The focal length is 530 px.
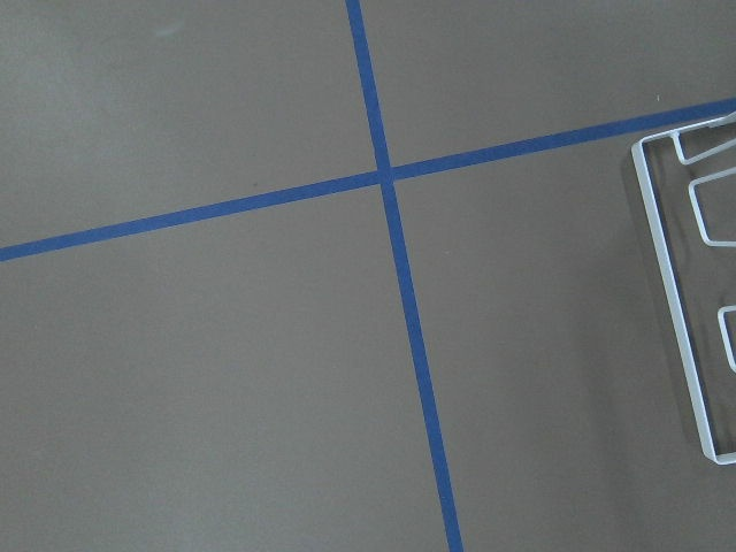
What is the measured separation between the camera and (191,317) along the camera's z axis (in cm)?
41.0

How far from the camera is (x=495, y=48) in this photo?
1.284 feet

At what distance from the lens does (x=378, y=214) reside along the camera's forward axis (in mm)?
398

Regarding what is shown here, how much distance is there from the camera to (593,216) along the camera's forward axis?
1.260 ft

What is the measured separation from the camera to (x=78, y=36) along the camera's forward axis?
420 mm

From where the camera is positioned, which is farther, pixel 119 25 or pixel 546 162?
pixel 119 25

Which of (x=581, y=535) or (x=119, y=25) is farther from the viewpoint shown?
(x=119, y=25)

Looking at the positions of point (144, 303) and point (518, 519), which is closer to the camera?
point (518, 519)

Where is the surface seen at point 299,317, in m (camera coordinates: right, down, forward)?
(-0.052, 0.030, 0.403)

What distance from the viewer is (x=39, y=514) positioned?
42.0cm

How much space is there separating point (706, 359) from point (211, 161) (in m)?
0.390

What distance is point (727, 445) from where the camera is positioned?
0.374m

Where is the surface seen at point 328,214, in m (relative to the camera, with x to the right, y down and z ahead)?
(-0.030, -0.048, 0.402)

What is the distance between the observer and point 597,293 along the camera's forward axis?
0.383 meters

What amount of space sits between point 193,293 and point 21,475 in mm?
203

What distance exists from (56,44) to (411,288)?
0.341 meters

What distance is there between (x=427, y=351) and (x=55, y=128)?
1.114 feet

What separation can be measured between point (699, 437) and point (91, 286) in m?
0.465

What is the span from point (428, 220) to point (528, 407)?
155 mm

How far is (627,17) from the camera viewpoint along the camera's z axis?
0.383 metres

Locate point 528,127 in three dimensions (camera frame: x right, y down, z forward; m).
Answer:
(0.117, -0.110, 0.389)
